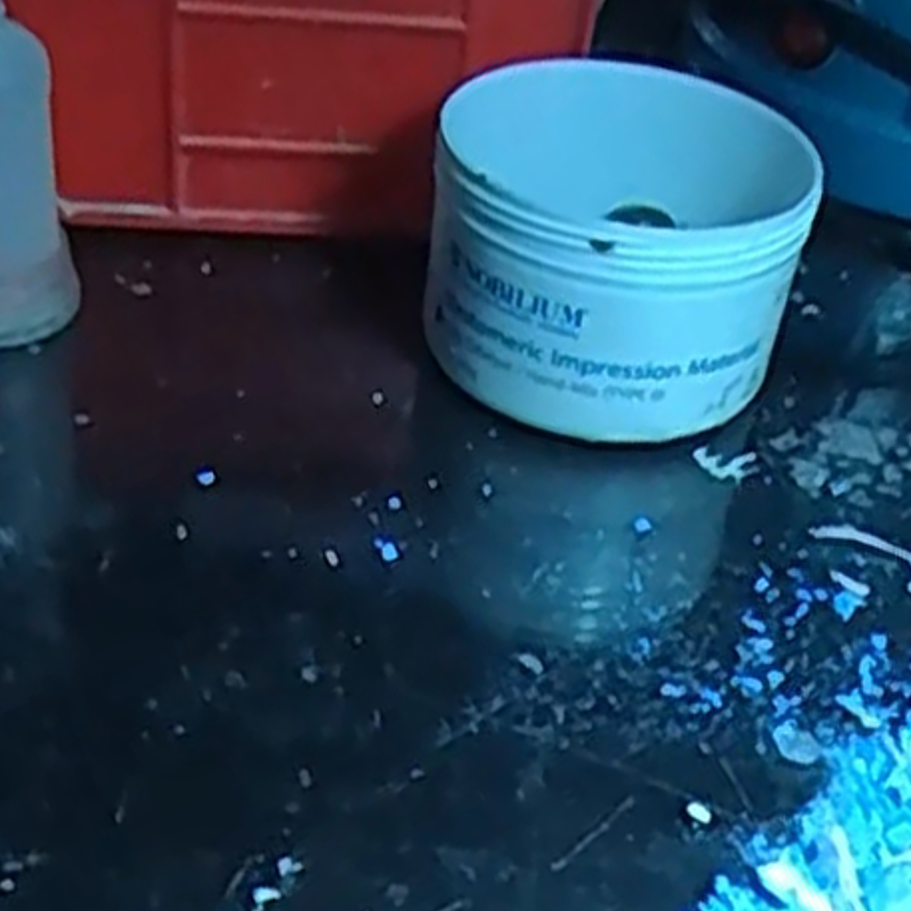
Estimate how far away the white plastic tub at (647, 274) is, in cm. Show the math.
Edge pixels: (429, 229), (811, 229)
Real size ~ 9.6 cm
Size in the image = 811 - 429 = 382 px
Focal length ~ 1480 px
Depth = focal length * real size / size in the image = 1480 * 9.6 / 382 = 37.2 cm
